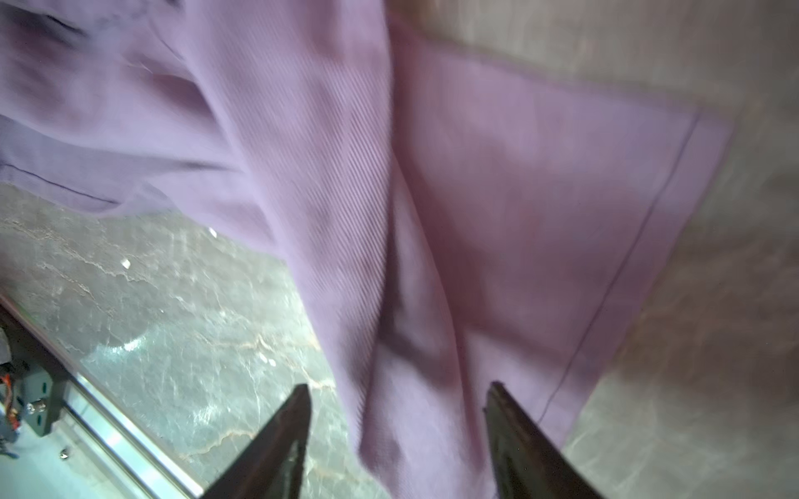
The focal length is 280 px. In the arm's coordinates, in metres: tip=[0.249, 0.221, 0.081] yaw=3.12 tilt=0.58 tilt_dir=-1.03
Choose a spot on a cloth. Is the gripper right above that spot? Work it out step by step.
Cloth: pixel (470, 201)
Where the gripper would land: (434, 346)
Offset right in the image ≈ 0.020 m
Offset up in the image ≈ 0.072 m
Image right, in the arm's axes = (cos(yaw), sin(yaw)) = (cos(3.12), sin(3.12)) = (-1.000, 0.022)
Image up, in the arm's axes = (-sin(yaw), cos(yaw)) = (-0.022, -1.000)
Move = offset right × image right + offset up × image up = 0.020 × (-1.000, 0.022) + 0.072 × (-0.022, -1.000) = (-0.022, -0.072) m
Target = tip + move = (0.249, 0.221) + (-0.022, -0.072) = (0.227, 0.149) m
Distance to move = √((-0.022)² + (-0.072)²) = 0.075 m
Lined up (within 0.02 m)? 0.075 ≥ 0.02, so no
